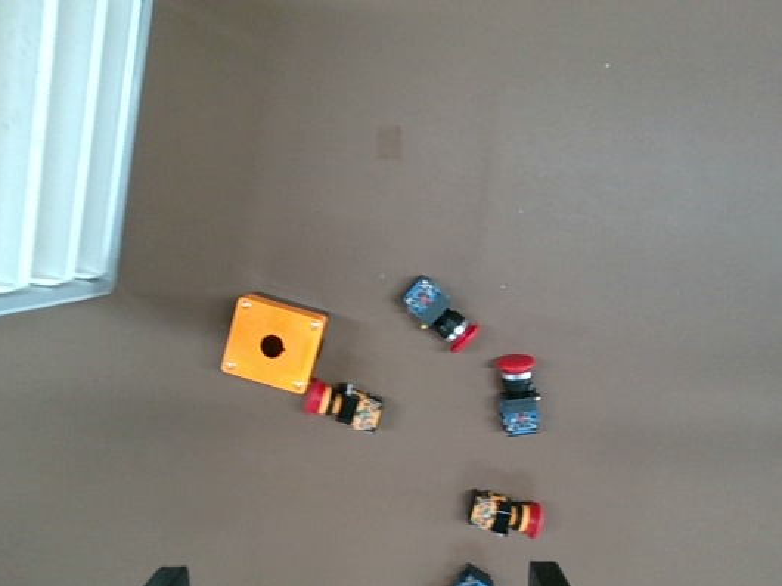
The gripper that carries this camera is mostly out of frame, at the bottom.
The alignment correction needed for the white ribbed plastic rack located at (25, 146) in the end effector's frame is 24.5 cm left and 18.8 cm up.
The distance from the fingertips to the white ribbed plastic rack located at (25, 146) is 39.0 cm.
